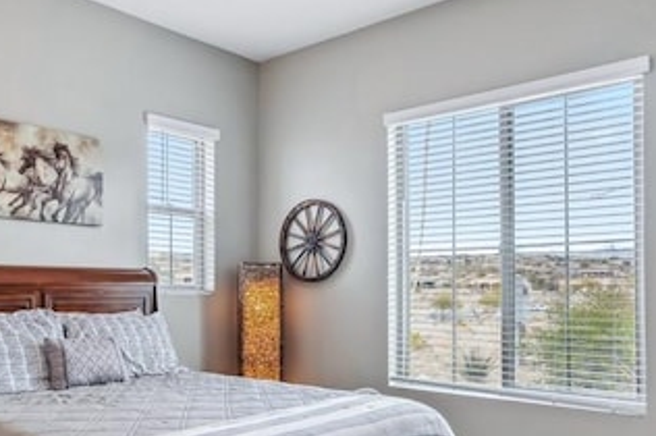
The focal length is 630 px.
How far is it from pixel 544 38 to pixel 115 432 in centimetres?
321

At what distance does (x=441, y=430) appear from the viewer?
253cm

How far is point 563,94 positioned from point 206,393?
2.58 m

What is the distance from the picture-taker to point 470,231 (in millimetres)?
4062

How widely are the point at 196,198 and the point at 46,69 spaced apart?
1397 millimetres

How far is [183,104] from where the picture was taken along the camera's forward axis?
15.3 feet

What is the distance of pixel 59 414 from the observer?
2347mm

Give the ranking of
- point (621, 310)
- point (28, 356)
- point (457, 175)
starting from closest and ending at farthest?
point (28, 356)
point (621, 310)
point (457, 175)

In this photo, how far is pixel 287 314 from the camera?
16.0 feet

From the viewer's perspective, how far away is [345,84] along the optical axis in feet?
15.6

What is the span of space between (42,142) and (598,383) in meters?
3.48

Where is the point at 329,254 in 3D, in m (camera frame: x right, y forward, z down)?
(-0.01, 4.67, 0.28)

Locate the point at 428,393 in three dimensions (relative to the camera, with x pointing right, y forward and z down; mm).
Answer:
(648, 4084, 1158)

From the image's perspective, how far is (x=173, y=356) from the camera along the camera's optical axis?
3.66 m

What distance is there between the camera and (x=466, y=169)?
13.5 ft

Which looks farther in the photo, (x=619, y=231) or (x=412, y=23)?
(x=412, y=23)

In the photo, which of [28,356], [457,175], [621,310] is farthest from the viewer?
[457,175]

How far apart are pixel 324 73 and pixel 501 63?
4.56 feet

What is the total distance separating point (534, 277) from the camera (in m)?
3.78

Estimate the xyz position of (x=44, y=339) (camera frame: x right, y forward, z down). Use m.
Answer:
(-1.48, 3.09, 0.63)

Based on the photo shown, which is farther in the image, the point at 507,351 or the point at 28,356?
the point at 507,351

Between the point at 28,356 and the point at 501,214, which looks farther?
the point at 501,214

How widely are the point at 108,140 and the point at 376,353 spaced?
232 centimetres
